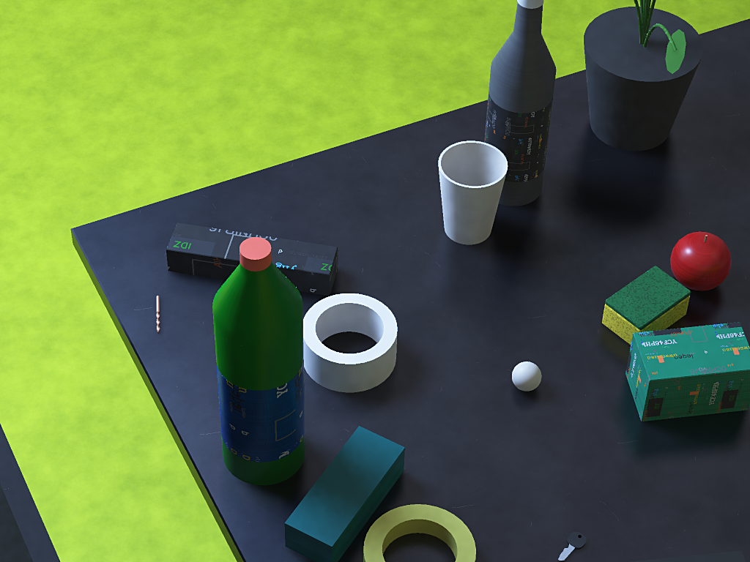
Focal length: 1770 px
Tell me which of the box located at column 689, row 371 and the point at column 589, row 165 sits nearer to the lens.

the box located at column 689, row 371

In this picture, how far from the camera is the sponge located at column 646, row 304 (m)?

roughly 2.00 m

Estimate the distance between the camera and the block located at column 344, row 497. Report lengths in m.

roughly 1.81 m

